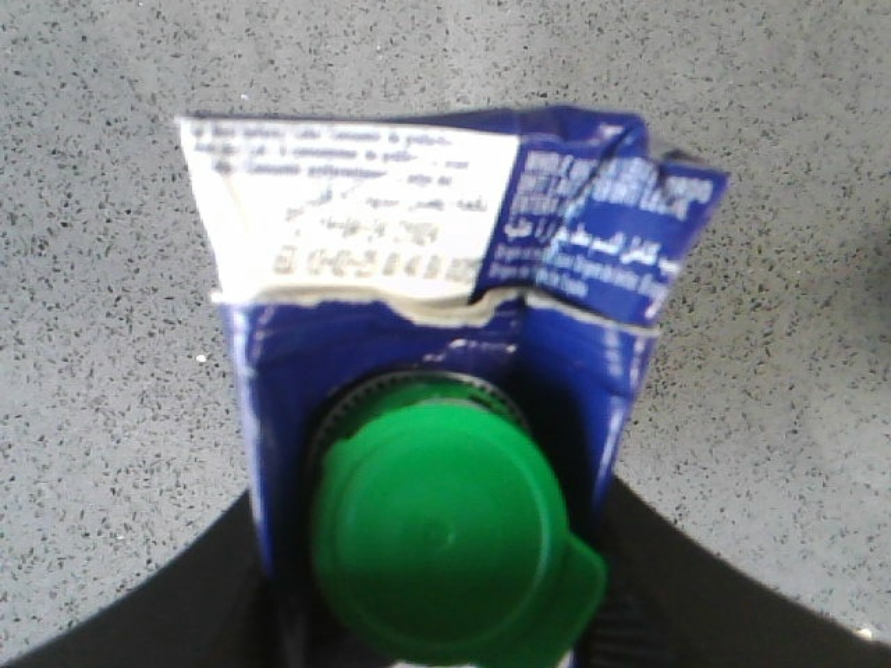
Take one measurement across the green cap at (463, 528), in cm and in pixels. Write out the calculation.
Real span: about 3.0 cm
Edge pixels: (311, 521), (572, 534)
Apparent span = sqrt((572 - 311)^2 + (534 - 521)^2) = 261 px
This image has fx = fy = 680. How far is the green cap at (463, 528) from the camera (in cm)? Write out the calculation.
Depth = focal length * real span / apparent span = 680 * 3.0 / 261 = 7.8 cm
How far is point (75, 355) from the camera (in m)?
0.273
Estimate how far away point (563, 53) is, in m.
0.316
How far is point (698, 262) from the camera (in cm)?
30.8
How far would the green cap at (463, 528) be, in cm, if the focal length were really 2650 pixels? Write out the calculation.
Depth = focal length * real span / apparent span = 2650 * 3.0 / 261 = 30.5 cm
